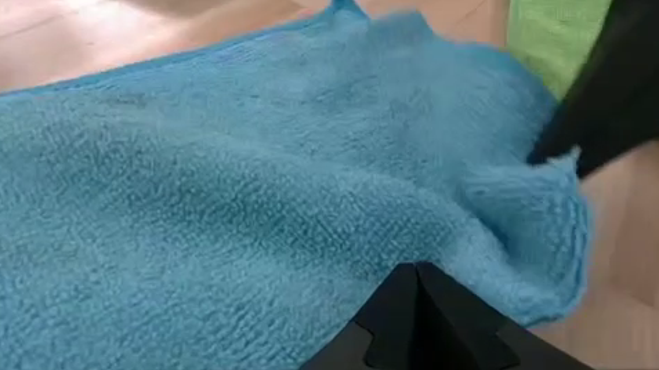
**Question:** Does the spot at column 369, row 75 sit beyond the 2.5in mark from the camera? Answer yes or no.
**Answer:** Yes

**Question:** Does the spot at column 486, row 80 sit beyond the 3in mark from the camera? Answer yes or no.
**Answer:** Yes

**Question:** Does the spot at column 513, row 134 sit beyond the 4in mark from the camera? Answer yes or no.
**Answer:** Yes

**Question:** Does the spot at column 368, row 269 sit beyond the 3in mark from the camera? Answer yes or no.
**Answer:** Yes

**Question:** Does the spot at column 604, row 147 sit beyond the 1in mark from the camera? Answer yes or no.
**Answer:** Yes

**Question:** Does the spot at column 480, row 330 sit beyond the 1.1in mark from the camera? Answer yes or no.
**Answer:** Yes

